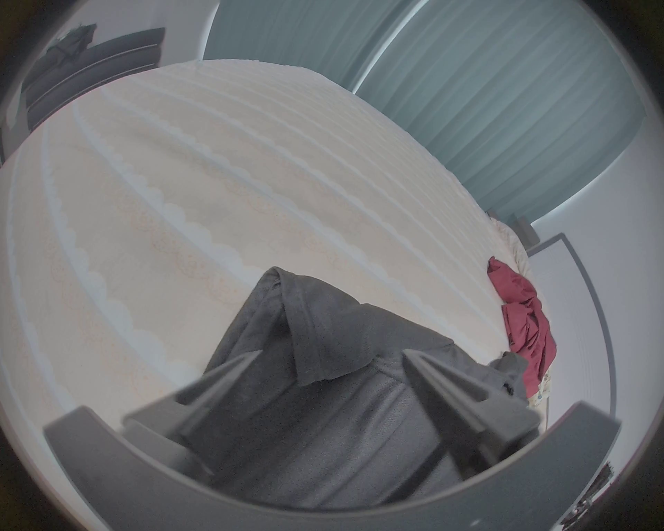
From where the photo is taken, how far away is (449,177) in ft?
2.398

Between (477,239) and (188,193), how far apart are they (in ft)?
2.230

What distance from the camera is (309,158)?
0.217m

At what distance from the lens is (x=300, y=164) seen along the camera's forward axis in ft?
0.664

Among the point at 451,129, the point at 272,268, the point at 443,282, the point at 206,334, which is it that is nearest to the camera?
the point at 206,334

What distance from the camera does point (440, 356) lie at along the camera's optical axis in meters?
0.160

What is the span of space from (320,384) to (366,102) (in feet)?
3.747

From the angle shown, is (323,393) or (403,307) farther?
(403,307)

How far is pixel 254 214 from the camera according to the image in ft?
0.464

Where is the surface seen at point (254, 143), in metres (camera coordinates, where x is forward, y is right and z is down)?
(0.182, -0.094, -0.148)

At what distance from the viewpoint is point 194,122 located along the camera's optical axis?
0.504ft

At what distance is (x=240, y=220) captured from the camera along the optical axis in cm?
13.3

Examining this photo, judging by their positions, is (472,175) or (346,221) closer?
(346,221)

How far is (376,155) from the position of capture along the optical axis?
336mm

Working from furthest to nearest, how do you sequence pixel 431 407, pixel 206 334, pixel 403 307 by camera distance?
pixel 403 307 > pixel 206 334 > pixel 431 407

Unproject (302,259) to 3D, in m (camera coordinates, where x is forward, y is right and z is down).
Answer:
(0.144, -0.023, -0.004)

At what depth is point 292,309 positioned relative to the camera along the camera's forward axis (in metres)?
0.107

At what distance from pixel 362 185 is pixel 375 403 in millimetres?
258

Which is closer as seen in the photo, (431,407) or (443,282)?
(431,407)

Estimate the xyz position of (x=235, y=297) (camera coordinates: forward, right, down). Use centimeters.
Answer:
(10.8, -6.2, 2.1)

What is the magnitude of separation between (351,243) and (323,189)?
7.6 centimetres

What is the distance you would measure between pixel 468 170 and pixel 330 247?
4.976 ft

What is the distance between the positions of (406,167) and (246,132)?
386 mm
